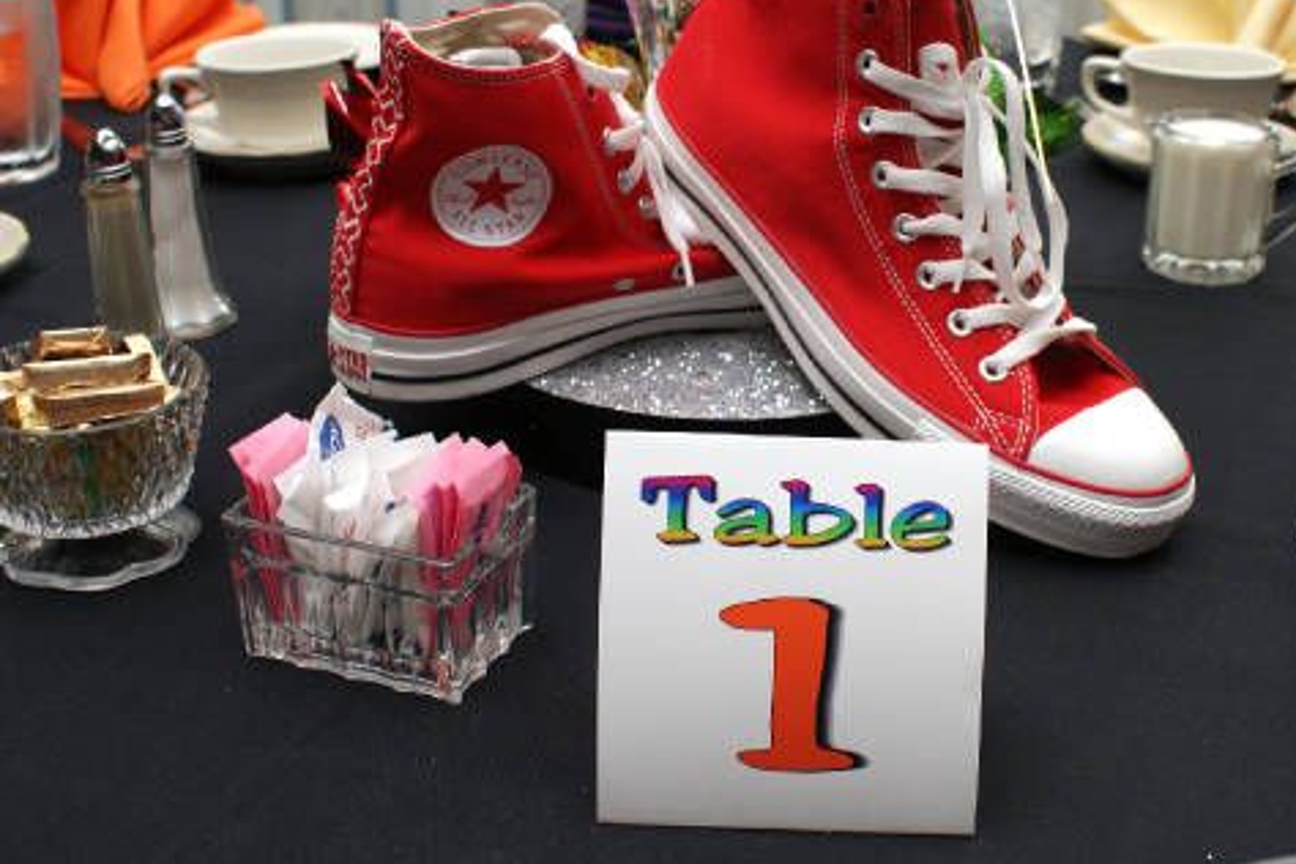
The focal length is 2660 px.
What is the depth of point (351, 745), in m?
0.840
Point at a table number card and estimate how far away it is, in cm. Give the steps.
Pixel: (791, 632)
Edges: (766, 438), (816, 827)
Apparent size = sqrt((816 - 766)**2 + (827 - 438)**2) = 392 px
Physical size ~ 12.0 cm
Distance from the camera = focal length * physical size / apparent size = 2660 * 12.0 / 392 = 81.4 cm
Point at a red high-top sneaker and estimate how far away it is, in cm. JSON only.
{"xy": [906, 225], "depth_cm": 98.7}
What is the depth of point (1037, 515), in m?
0.945
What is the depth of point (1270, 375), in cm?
112.6
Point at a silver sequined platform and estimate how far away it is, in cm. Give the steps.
Pixel: (693, 378)
Edges: (537, 378), (807, 381)
Apparent size = sqrt((807 - 537)**2 + (381 - 378)**2) = 270 px
Physical size ~ 10.3 cm
Distance from the camera = focal length * physical size / apparent size = 2660 * 10.3 / 270 = 101.5 cm
